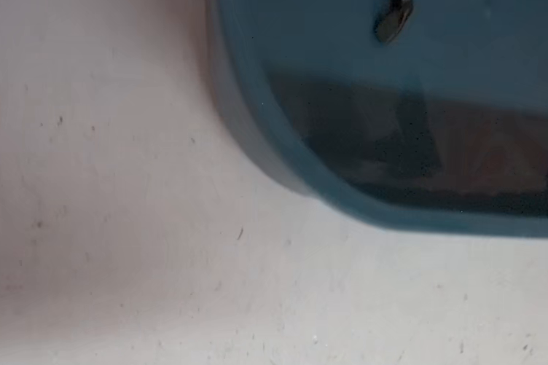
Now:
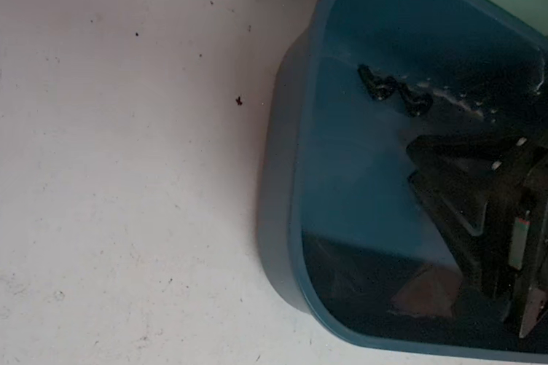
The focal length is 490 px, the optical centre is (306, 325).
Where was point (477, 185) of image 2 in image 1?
moved
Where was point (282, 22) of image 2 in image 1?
out of view
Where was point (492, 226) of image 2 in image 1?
moved
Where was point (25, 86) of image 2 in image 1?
out of view
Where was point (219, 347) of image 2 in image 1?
[172, 223]
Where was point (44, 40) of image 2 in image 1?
out of view
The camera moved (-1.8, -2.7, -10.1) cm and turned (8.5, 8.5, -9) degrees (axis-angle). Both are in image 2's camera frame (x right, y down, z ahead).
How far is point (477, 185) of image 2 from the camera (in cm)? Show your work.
Same point in image 1: it moved, so can't triangulate
Estimated depth: about 25.7 cm
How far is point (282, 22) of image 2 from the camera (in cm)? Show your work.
Same point in image 1: out of view, so can't triangulate
Estimated depth: about 25.7 cm
